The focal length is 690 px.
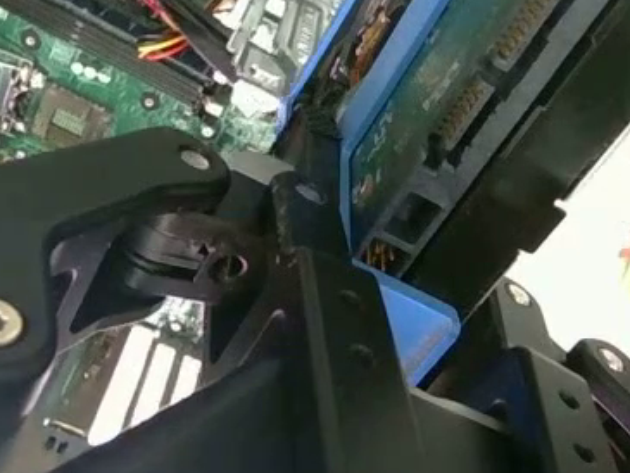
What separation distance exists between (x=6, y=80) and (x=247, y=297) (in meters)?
0.359

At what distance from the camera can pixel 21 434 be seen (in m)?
0.069

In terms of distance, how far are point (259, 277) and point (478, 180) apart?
3.8 cm

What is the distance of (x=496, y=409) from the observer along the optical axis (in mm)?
98

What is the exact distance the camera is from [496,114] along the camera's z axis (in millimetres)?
104

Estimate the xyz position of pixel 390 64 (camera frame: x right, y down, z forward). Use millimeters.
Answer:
(15, -35, 137)

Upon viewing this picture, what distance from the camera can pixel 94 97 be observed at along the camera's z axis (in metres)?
0.415

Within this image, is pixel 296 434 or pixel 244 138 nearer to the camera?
pixel 296 434

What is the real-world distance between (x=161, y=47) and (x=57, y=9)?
0.082 meters

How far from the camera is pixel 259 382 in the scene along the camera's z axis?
0.261 ft

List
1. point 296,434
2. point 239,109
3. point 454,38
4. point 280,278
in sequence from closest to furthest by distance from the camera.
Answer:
point 296,434, point 280,278, point 454,38, point 239,109

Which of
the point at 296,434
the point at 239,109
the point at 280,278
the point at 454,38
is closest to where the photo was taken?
the point at 296,434

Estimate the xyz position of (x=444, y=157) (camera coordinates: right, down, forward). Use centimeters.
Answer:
(2.1, -1.3, 10.9)

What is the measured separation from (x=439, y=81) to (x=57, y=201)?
0.065 meters

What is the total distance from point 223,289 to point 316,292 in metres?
0.025

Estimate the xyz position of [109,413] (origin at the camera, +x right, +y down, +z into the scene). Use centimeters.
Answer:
(-13.4, 11.5, 45.1)

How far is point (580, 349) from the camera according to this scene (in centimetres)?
11.8

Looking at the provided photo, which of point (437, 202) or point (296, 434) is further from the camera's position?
point (437, 202)

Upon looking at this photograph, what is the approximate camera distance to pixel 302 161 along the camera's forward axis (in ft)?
0.451

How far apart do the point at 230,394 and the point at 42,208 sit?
32 millimetres

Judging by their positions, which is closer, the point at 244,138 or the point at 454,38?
the point at 454,38

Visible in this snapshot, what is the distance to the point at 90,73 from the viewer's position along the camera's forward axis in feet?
1.313

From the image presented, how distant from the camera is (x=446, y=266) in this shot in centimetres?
11.7
